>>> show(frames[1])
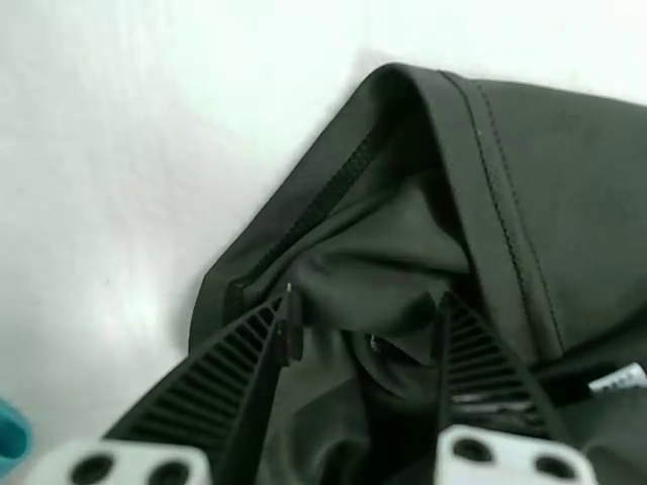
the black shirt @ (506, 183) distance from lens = 114 mm
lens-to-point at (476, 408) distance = 84 mm
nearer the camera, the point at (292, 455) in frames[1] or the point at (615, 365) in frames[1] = the point at (615, 365) in frames[1]
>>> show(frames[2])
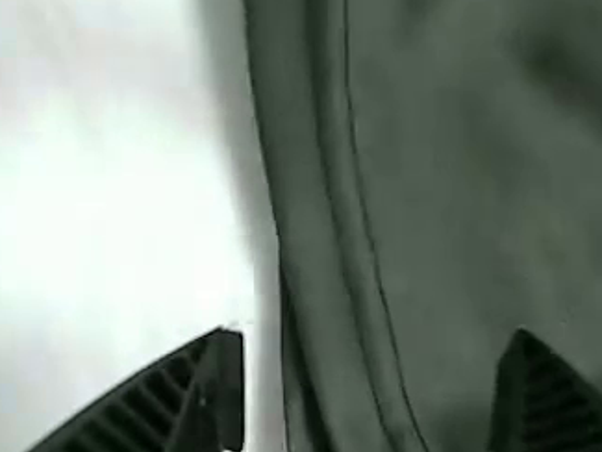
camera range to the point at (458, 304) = 183 mm
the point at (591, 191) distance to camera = 182 mm
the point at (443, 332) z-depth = 184 mm
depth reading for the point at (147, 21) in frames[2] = 150 mm
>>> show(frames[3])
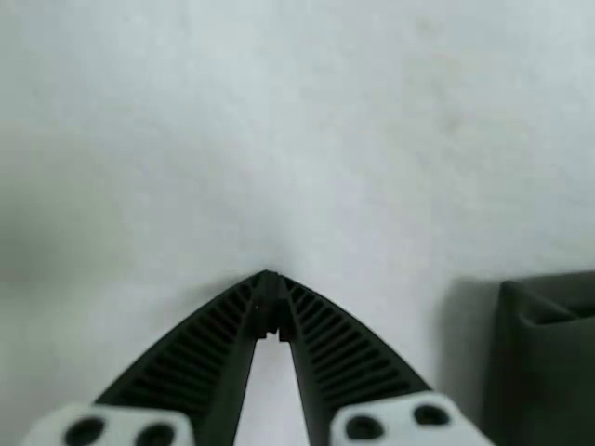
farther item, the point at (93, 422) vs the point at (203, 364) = the point at (203, 364)
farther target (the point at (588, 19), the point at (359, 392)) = the point at (588, 19)
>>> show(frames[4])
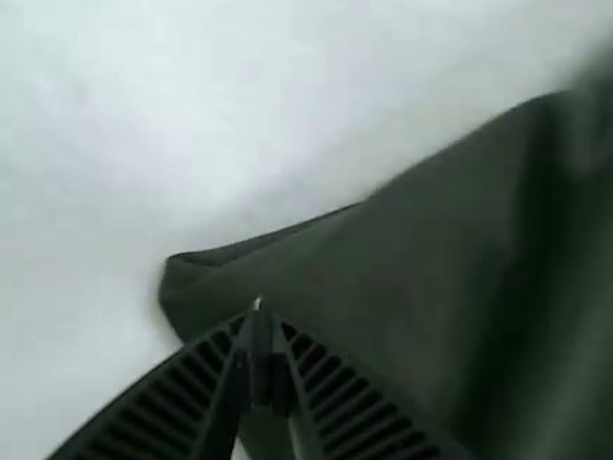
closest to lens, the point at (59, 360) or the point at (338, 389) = the point at (338, 389)
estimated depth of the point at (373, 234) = 151 mm
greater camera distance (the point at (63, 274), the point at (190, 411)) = the point at (63, 274)
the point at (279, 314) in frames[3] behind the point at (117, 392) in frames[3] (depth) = 38 mm
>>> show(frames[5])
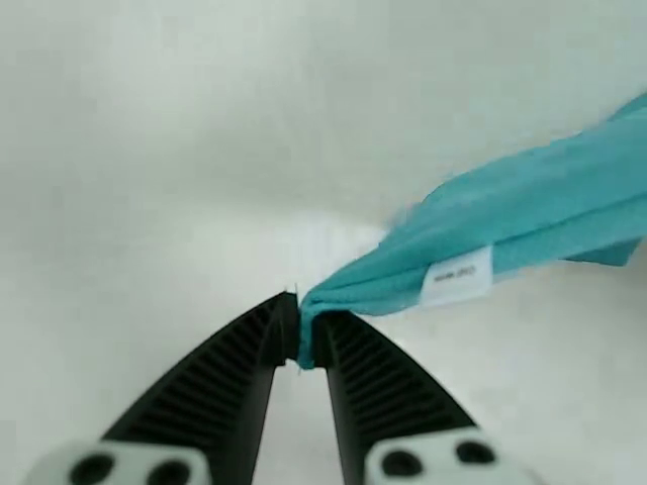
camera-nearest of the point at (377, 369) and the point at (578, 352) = the point at (377, 369)
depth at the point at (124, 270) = 278 mm
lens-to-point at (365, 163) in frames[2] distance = 175 mm
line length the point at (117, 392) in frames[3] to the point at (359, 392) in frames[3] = 46 mm
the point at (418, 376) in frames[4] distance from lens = 159 mm
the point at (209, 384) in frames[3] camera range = 85 mm
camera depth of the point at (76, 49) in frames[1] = 124 mm
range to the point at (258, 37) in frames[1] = 124 mm
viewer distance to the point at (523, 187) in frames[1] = 116 mm
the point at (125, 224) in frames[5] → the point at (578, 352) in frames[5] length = 266 mm
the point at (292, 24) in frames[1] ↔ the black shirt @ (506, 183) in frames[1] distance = 69 mm
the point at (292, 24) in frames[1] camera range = 123 mm
